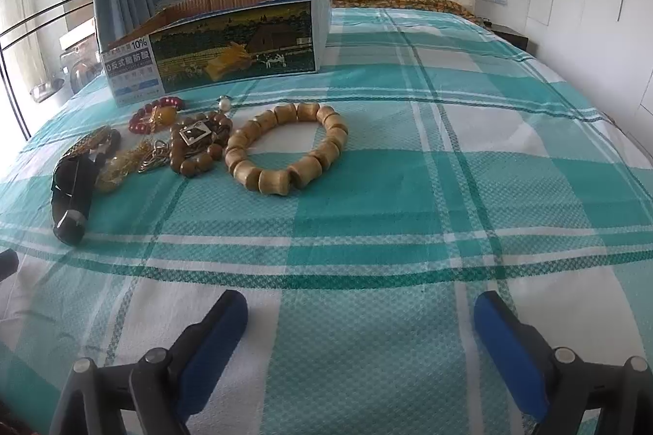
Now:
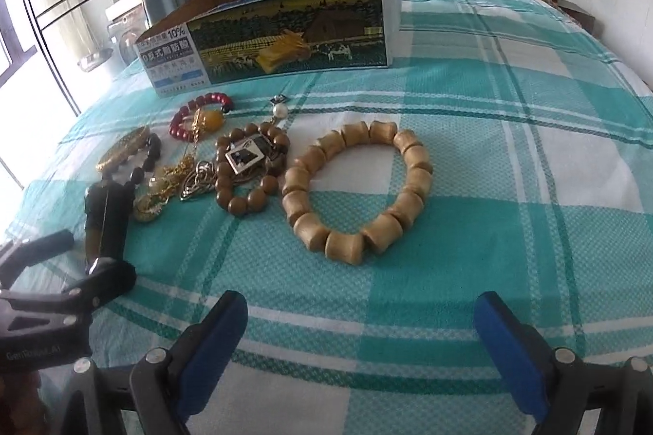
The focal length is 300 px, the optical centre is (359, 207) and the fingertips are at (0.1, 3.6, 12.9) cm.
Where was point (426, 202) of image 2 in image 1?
[342, 152]
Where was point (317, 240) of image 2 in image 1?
[251, 177]
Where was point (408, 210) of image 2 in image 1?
[326, 153]
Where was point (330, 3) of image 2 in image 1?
[269, 18]
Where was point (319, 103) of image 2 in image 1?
[257, 99]
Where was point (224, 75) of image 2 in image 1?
[177, 84]
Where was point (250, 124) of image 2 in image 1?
[199, 114]
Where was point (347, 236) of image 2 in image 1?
[275, 171]
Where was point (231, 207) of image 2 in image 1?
[182, 168]
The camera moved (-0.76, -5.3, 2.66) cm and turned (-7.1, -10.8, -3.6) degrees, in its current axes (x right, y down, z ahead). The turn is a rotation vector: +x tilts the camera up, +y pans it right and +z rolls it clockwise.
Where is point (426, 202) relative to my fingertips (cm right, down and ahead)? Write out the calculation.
Same point in image 1: (342, 152)
Lens distortion: small
With the camera's turn undone = (342, 152) rotated by (7.1, 10.8, 3.6) degrees = (404, 113)
Shift in y = 113 − 202 = -89 px
Pixels from centre = 113 − 207 = -94 px
Depth = (focal length × move down − pixels from centre × move ahead) ÷ shift = (300 × (-5.3) − (-94) × 2.66) ÷ (-89) = (-1590 − (-250.04)) ÷ (-89) = -1339.96 ÷ (-89) = 15.1 cm
Right of the camera = (x − centre x) × depth ÷ focal length = (426 − 359) × 15.1 ÷ 300 = 3.4 cm
Down from the camera = (y − centre y) × depth ÷ focal length = (202 − 207) × 15.1 ÷ 300 = -0.3 cm
From the fingertips = (right, down, depth) − fingertips = (3.4, -0.3, 15.1) − (0.1, 3.6, 12.9) = (3.3, -3.9, 2.2) cm
If I closed now, would that point be between the fingertips? no
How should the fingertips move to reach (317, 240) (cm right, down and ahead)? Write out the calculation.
Same point in image 1: (251, 177)
Lens distortion: small
With the camera's turn undone = (251, 177) rotated by (7.1, 10.8, 3.6) degrees = (313, 136)
Shift in y = 136 − 240 = -104 px
Pixels from centre = 136 − 207 = -71 px
Depth = (focal length × move down − pixels from centre × move ahead) ÷ shift = (300 × (-5.3) − (-71) × 2.66) ÷ (-104) = (-1590 − (-188.86)) ÷ (-104) = -1401.14 ÷ (-104) = 13.5 cm
Right of the camera = (x − centre x) × depth ÷ focal length = (317 − 359) × 13.5 ÷ 300 = -1.9 cm
Down from the camera = (y − centre y) × depth ÷ focal length = (240 − 207) × 13.5 ÷ 300 = 1.5 cm
From the fingertips = (right, down, depth) − fingertips = (-1.9, 1.5, 13.5) − (0.1, 3.6, 12.9) = (-2.0, -2.1, 0.6) cm
If I closed now, would that point be between the fingertips? no
